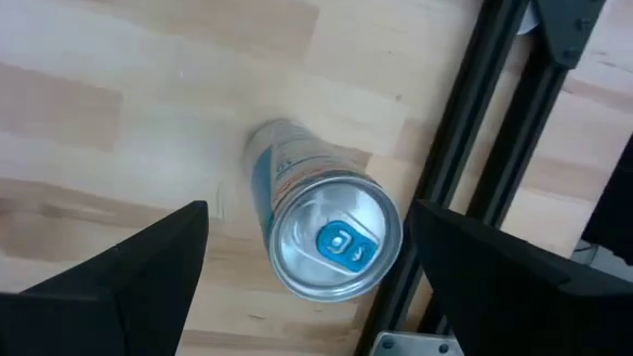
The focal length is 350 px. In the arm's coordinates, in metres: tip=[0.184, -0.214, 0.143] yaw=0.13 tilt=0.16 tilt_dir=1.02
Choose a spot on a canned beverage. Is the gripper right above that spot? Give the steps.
Canned beverage: pixel (331, 224)
Spot straight below the gripper: (308, 197)
Offset right in the picture ≈ 0.009 m
Offset up in the picture ≈ -0.011 m
Picture right, in the arm's axes = (cos(yaw), sin(yaw)) = (cos(0.13), sin(0.13)) = (0.992, 0.130)
Picture up, in the arm's axes = (-sin(yaw), cos(yaw)) = (-0.130, 0.992)
Move = offset right · picture right + offset up · picture up = 0.009 · (0.992, 0.130) + (-0.011) · (-0.130, 0.992) = (0.010, -0.010) m
New position = tip + move = (0.184, -0.214) + (0.010, -0.010) = (0.194, -0.224) m
Length of the move = √(0.010² + (-0.010)²) = 0.014 m
Lined up (within 0.02 m)? 0.014 < 0.02, so yes
